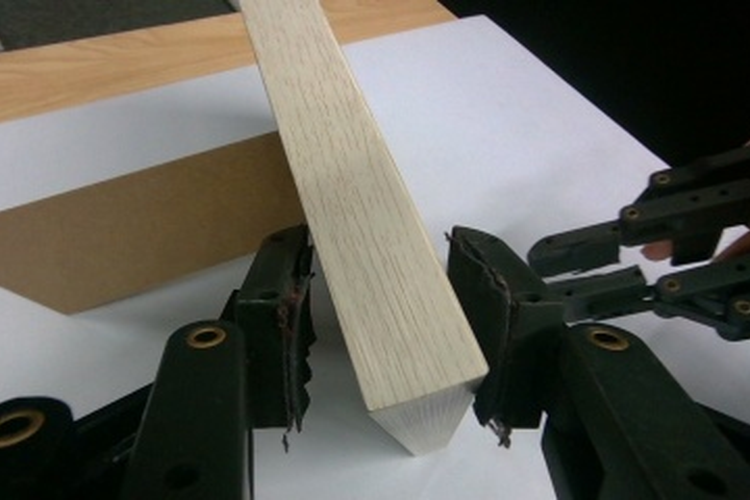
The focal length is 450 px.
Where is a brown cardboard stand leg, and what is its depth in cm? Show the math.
Pixel: (84, 246)
Opposite edges: (125, 175), (157, 285)
Size in the image = √((157 - 125)² + (285 - 175)²) = 115 px
Actual size ≈ 6.0 cm
Depth = focal length · actual size / size in the image = 450 · 6.0 / 115 = 23.5 cm
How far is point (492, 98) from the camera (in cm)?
44.6
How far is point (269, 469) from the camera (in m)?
0.221
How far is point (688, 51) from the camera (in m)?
0.751
